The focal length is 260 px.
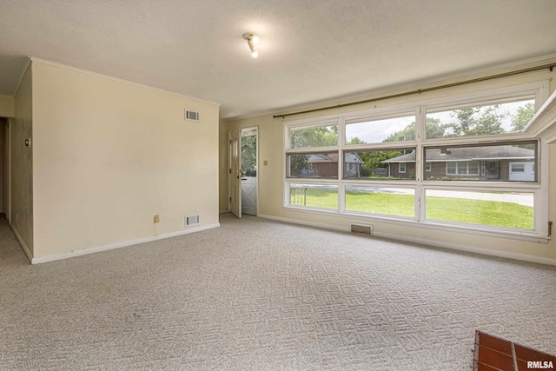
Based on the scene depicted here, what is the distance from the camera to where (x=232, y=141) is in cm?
641

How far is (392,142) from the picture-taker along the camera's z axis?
13.8ft

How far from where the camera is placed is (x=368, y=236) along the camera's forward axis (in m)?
4.28

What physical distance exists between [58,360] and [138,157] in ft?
9.43

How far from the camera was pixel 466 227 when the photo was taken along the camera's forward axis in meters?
3.54

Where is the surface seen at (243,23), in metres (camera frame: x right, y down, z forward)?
(-0.30, -1.43, 2.25)

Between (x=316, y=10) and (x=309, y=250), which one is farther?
(x=309, y=250)

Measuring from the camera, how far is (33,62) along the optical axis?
2.92 metres

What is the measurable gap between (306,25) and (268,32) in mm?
356

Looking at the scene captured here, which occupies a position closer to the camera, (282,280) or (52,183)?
(282,280)

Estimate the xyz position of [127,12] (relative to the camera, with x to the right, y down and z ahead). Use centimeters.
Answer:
(-122, -140, 208)

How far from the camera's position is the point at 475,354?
1529 mm

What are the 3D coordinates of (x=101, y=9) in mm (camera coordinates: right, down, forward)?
(-1412, -1402, 2043)

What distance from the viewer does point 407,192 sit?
4.09m

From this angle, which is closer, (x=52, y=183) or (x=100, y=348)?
(x=100, y=348)

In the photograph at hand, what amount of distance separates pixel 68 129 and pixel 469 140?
17.1 feet

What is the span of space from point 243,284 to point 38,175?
273 centimetres

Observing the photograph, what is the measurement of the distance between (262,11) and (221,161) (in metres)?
4.71

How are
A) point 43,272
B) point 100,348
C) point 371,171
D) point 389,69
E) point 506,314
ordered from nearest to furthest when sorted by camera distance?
point 100,348, point 506,314, point 43,272, point 389,69, point 371,171

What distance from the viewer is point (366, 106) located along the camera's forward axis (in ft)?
14.5

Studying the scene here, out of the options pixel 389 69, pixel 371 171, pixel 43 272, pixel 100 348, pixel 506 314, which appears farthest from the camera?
pixel 371 171

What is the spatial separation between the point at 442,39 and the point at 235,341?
3.24m

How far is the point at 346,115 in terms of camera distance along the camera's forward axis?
15.4 feet
